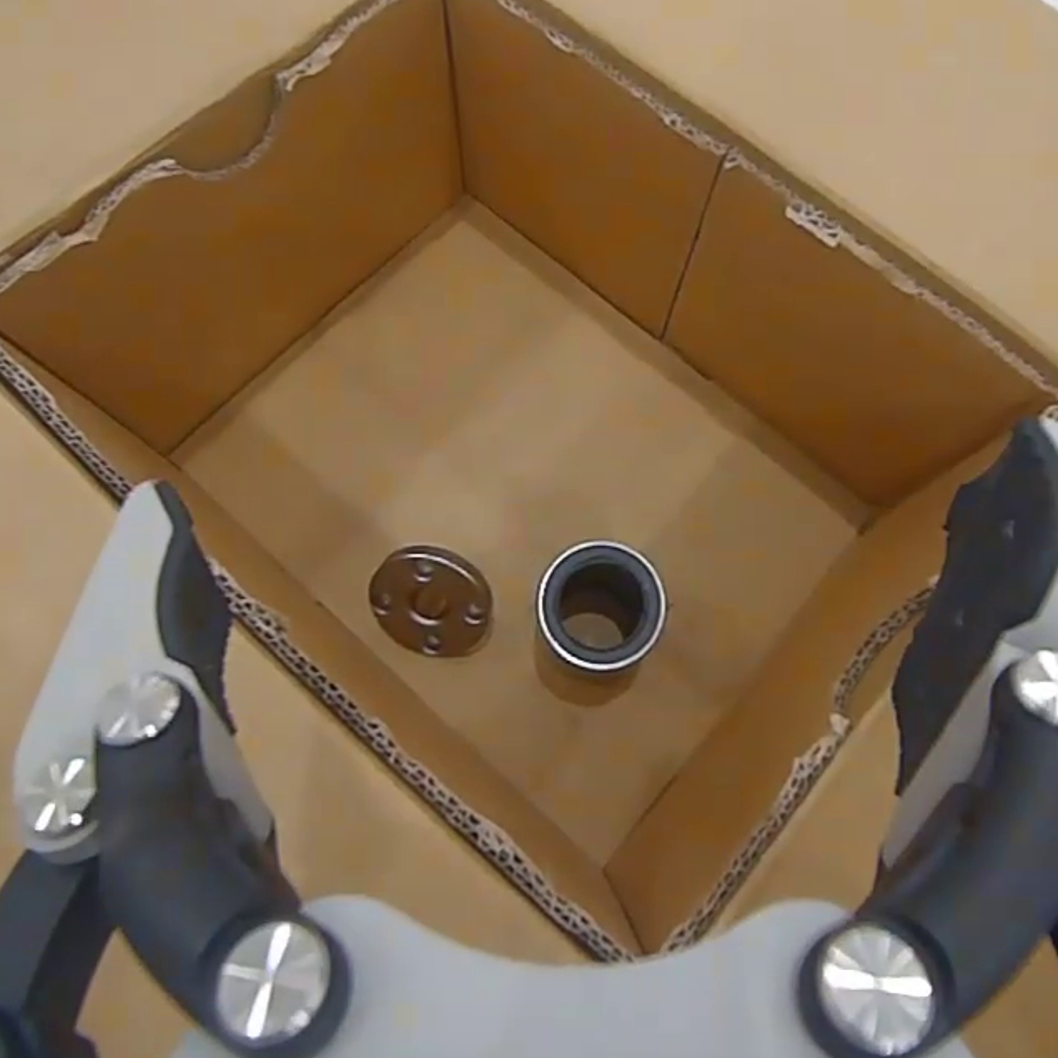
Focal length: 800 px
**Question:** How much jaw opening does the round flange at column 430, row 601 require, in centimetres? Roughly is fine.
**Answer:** 5 centimetres

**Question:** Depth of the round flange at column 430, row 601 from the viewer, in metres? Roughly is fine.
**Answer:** 0.35 metres

